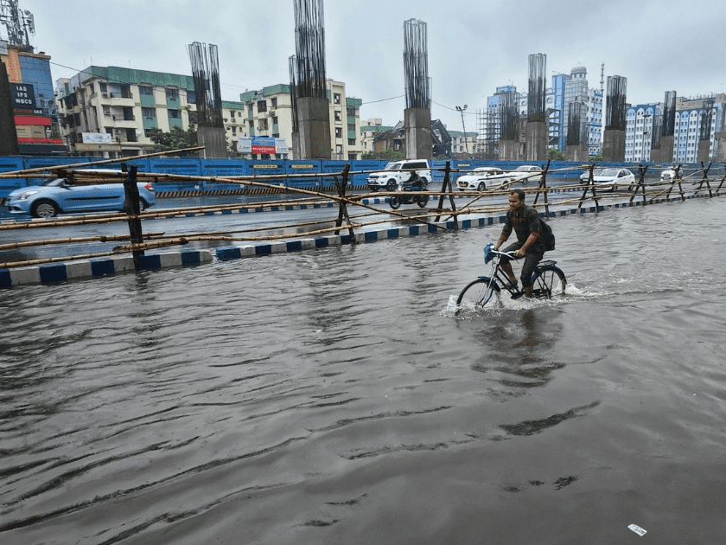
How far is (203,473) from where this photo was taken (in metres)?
2.50

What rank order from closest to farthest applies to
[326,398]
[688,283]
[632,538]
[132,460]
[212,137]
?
1. [632,538]
2. [132,460]
3. [326,398]
4. [688,283]
5. [212,137]

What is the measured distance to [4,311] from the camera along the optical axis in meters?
5.48

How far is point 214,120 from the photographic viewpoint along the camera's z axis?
2966 centimetres

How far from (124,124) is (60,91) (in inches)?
555

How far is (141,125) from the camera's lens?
50.8m

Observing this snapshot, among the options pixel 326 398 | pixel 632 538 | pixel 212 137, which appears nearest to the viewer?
pixel 632 538

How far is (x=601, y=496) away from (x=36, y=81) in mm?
54579

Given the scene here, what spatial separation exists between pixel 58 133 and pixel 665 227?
46.6 metres

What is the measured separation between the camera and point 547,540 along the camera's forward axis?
6.84 ft

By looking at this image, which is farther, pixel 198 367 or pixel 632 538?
pixel 198 367

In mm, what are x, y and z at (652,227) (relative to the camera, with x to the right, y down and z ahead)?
(7240, -1142, 13442)

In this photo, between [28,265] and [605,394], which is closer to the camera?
[605,394]

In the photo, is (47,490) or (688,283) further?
(688,283)

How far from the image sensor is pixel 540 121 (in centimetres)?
4336

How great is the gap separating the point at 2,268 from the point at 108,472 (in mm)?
6112

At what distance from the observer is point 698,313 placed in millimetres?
5218

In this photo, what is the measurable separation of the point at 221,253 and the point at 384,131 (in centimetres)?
6213

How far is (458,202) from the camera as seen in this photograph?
907 inches

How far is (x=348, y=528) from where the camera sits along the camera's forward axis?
2.12 metres

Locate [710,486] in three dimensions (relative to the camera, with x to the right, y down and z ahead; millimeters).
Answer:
(1578, 974, 2448)

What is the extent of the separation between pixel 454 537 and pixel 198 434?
150 cm

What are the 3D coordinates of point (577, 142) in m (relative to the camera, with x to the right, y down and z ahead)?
(21.30, -12.97, 52.88)
